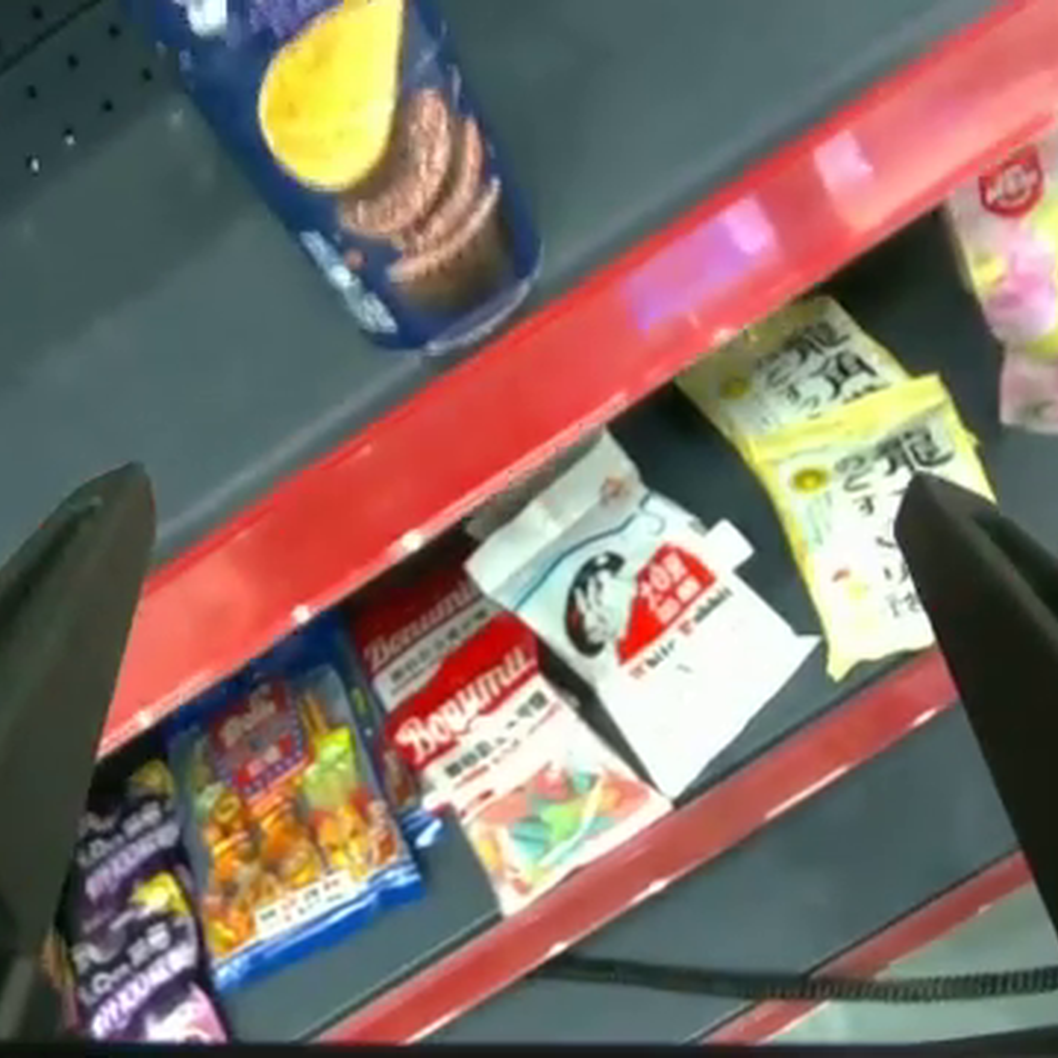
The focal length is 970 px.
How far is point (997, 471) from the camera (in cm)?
64.1
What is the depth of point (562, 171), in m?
0.310
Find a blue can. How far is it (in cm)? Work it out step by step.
Position in the image: (321, 77)
Edges: (266, 196), (455, 66)
Apparent size = √((455 − 266)² + (196 − 66)²) = 229 px
Physical size ≈ 5.6 cm
Distance from the camera = focal length × physical size / apparent size = 970 × 5.6 / 229 = 23.7 cm
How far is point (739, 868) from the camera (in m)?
0.953
